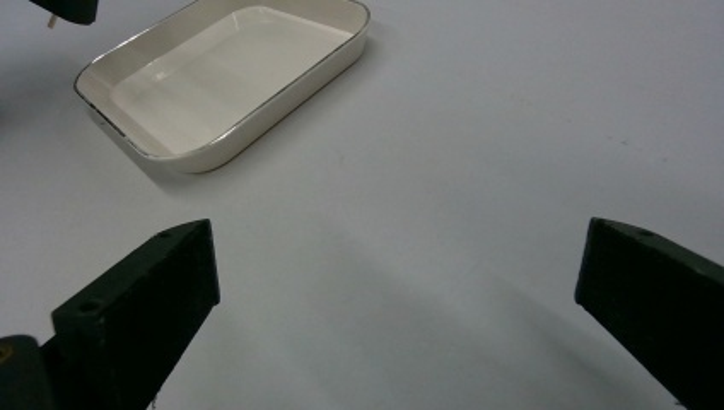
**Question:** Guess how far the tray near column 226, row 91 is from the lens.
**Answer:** It's 21.9 cm away.

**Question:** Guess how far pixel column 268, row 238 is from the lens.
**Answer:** It's 15.1 cm away.

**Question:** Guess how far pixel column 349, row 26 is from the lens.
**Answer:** It's 23.2 cm away.

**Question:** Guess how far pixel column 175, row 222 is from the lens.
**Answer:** It's 16.5 cm away.

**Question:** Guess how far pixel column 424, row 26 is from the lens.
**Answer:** It's 22.8 cm away.

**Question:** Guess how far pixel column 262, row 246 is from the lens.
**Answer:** It's 14.9 cm away.

